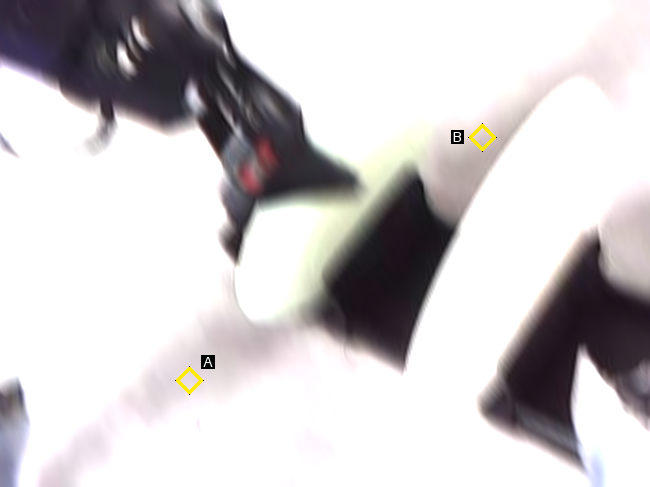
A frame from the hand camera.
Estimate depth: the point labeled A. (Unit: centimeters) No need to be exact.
~63 centimetres.
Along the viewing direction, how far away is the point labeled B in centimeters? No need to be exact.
~67 centimetres.
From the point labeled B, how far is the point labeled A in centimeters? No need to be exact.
~30 centimetres.
